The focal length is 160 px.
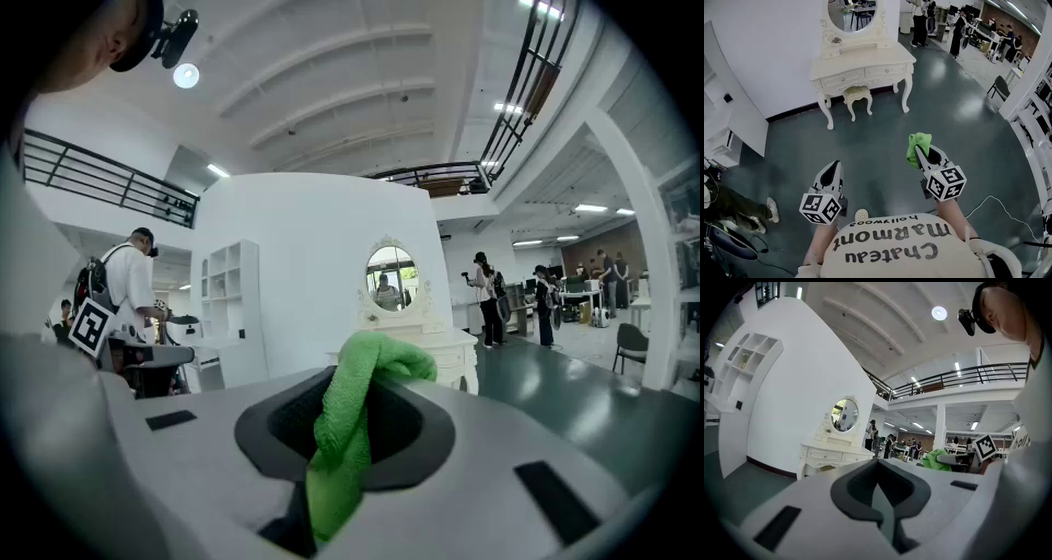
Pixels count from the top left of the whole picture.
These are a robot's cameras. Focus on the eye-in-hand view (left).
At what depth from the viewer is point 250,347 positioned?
155.2 cm

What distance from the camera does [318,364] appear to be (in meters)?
1.522

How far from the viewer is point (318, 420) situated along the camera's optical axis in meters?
0.078

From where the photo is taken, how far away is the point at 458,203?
111.28 inches

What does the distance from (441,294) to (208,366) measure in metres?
2.203

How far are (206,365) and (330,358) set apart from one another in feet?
3.999

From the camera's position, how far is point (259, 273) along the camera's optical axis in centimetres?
182.6

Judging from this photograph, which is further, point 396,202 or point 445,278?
point 396,202

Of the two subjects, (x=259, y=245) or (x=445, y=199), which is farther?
(x=445, y=199)

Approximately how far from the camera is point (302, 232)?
5.594 feet

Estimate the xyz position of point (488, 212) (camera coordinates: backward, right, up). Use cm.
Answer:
(-262.3, 278.8, 142.5)

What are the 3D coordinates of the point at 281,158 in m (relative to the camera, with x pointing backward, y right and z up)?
(-4.305, -2.205, 3.994)

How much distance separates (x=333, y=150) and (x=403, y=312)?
5.095 metres

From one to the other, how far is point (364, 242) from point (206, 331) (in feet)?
7.587

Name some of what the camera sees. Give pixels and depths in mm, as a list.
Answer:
- cloth (347, 384): 82 mm

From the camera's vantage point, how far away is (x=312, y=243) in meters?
1.655

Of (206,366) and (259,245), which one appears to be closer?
(206,366)

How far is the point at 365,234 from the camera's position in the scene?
149.6 cm
